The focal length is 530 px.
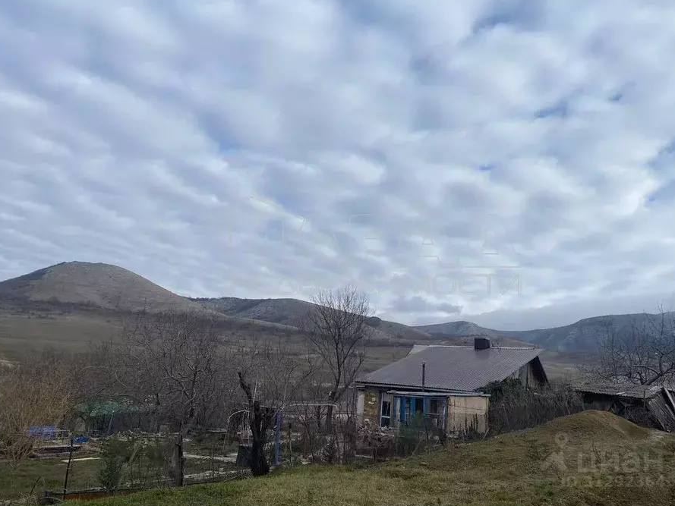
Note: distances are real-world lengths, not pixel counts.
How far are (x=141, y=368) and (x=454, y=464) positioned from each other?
15.5 m

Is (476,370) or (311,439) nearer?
(311,439)

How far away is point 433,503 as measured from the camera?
9.28m

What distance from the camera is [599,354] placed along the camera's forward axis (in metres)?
45.1

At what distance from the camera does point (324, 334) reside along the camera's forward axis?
3287 cm

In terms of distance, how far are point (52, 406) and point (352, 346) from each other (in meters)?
15.8

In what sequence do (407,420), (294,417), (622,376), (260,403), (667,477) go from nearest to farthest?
(667,477) → (260,403) → (294,417) → (407,420) → (622,376)

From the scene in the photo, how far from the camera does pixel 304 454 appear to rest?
16109mm

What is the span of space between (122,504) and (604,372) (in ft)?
121

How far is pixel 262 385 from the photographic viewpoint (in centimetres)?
2290

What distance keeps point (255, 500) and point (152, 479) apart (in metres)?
5.58

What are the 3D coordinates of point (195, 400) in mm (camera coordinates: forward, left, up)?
(17842, 4736, -4974)

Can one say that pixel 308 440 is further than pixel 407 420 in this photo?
No

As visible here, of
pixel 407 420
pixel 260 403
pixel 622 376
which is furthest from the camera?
pixel 622 376

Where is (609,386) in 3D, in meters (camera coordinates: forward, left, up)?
(28.38, -14.94, -7.37)

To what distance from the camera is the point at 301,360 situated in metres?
53.1

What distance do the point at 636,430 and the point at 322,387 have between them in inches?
716

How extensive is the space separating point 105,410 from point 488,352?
2200 cm

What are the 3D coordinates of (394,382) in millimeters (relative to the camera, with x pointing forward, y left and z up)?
(27171, -2964, -6747)

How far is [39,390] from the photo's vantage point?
76.3 ft

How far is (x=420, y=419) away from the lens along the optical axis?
58.9ft

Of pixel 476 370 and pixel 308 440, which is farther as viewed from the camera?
pixel 476 370

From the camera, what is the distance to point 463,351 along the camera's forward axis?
32450mm
